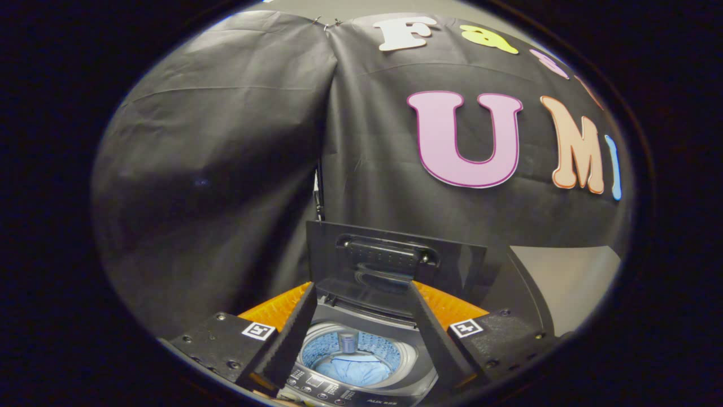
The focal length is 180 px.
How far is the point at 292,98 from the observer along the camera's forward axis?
378 millimetres

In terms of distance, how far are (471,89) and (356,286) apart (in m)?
0.62

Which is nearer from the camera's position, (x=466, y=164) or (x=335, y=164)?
(x=466, y=164)

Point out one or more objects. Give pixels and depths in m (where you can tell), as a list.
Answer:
- light-blue clothes (355,368)
- lid (390,265): 0.298 m
- washing machine (361,389)

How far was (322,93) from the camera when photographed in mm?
441

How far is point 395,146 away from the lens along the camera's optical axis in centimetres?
48.5

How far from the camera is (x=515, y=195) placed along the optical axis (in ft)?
1.16

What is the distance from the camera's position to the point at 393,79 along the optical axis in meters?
0.42

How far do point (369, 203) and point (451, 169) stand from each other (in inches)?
10.18

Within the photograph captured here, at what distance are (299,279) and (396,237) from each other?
0.37 m

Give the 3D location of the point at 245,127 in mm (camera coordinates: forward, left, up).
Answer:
(308, 269, 213)

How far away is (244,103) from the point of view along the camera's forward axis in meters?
0.28

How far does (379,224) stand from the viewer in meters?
0.55

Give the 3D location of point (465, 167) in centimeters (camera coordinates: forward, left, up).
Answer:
(40.6, -24.9, 12.6)

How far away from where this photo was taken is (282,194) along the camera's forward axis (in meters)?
0.45

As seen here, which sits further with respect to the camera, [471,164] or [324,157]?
[324,157]

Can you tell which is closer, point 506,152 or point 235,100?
point 235,100

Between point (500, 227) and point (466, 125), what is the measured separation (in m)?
0.32
